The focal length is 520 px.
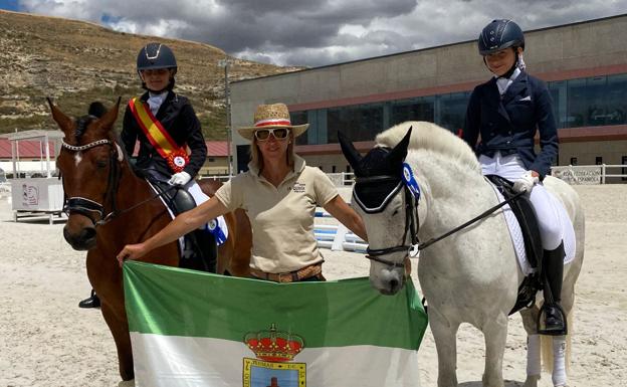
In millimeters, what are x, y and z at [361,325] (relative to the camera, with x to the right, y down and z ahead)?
(315, 870, 3457)

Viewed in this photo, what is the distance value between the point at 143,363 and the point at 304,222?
4.97 feet

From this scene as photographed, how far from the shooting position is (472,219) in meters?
3.39

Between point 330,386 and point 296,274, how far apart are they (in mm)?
777

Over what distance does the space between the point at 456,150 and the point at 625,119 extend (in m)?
34.7

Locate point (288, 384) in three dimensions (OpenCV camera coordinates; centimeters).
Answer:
(-16, 126, 344)

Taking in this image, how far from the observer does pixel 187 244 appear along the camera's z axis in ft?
14.0

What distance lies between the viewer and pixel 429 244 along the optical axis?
331 cm

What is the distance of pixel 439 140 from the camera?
344 centimetres

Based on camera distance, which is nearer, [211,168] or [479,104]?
[479,104]

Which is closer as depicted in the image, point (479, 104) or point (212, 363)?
point (212, 363)

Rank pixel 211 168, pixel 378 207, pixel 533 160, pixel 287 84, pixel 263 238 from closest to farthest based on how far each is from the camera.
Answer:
pixel 378 207 < pixel 263 238 < pixel 533 160 < pixel 287 84 < pixel 211 168

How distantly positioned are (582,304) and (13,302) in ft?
28.0

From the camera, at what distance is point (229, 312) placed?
3549 millimetres

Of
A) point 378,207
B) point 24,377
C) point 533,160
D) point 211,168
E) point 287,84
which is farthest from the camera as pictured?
point 211,168

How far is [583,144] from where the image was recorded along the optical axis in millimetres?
34438

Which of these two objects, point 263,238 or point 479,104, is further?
point 479,104

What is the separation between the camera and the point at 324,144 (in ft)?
157

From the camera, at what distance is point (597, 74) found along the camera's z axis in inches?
1304

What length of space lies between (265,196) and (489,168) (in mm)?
1909

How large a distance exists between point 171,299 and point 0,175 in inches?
2025

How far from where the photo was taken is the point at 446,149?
11.3 feet

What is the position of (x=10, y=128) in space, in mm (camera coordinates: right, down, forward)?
(-42417, -9145, 73250)
